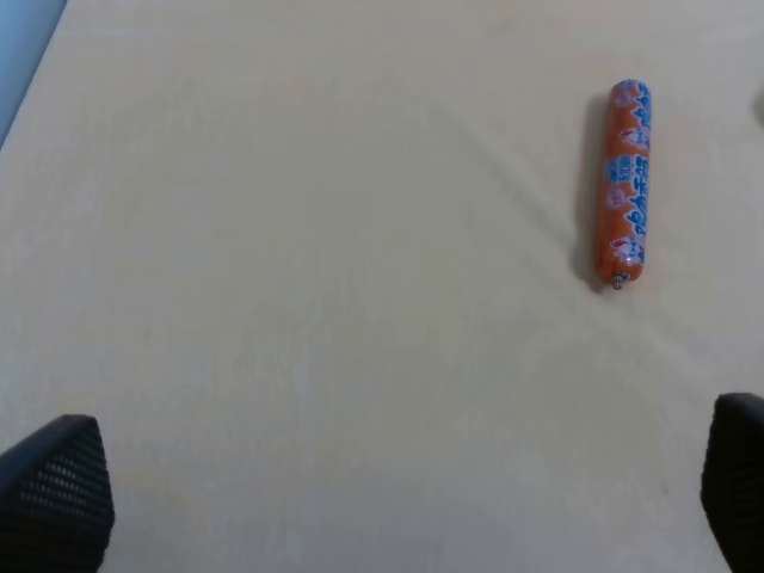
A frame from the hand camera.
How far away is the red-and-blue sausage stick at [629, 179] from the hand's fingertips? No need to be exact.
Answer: Looks like 36 cm.
